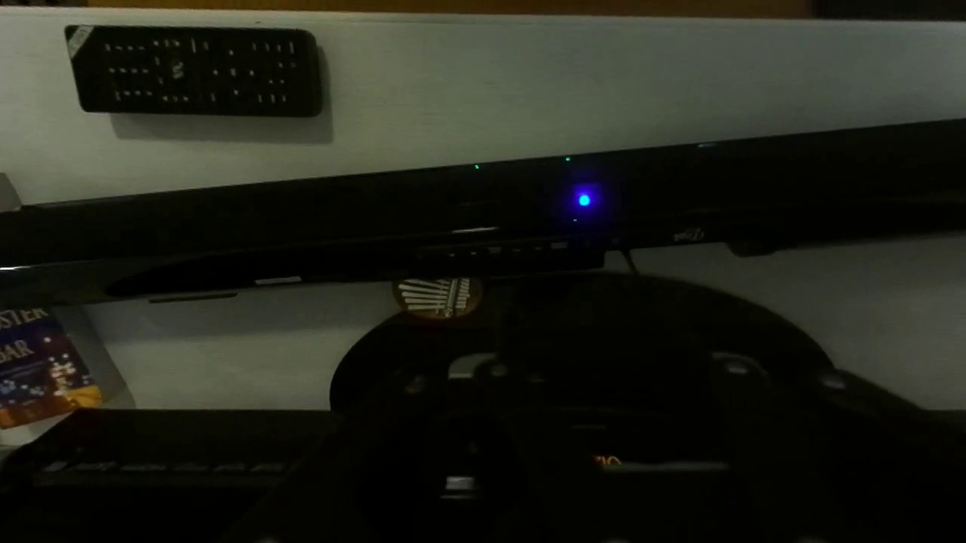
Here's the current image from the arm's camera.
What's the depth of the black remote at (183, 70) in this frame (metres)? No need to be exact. about 0.36 m
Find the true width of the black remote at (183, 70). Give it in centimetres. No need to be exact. about 5 cm
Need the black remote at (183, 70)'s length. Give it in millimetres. about 161 mm
